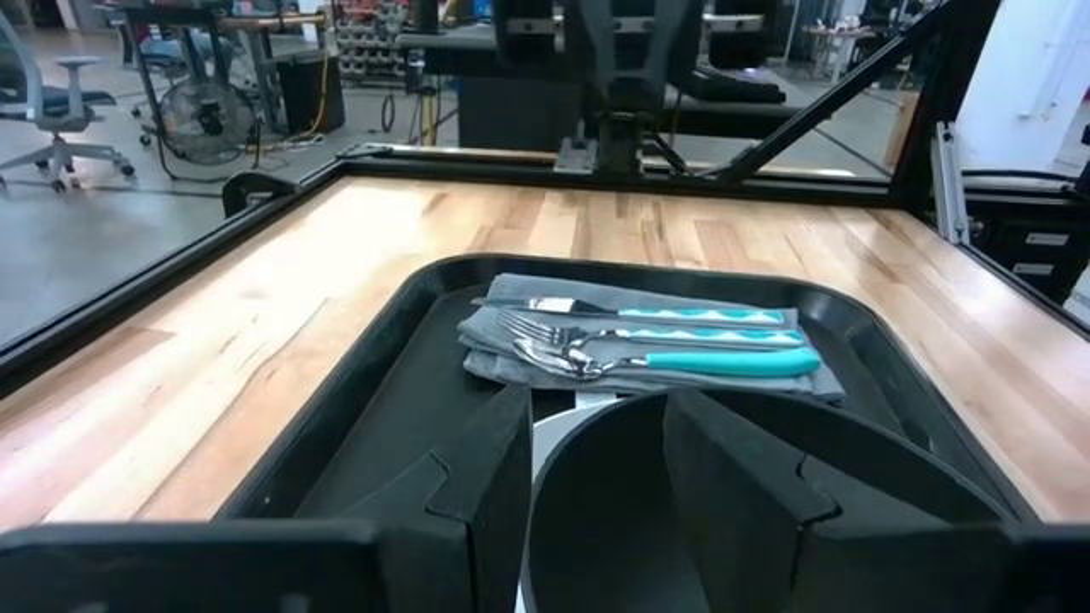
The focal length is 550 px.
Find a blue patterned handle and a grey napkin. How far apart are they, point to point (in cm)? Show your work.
Blue patterned handle: at (758, 365), depth ≈ 34.9 cm
Grey napkin: at (494, 363), depth ≈ 36.3 cm
Difference in the image plane ≈ 16.8 cm
Depth difference = 36.3 − 34.9 = 1.4 cm
Straight-line distance = √(difference in the image plane² + depth difference²) = √(16.8² + 1.4²) = 16.9 cm
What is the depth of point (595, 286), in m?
0.44
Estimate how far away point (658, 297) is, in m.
0.44
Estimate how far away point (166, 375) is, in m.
0.36
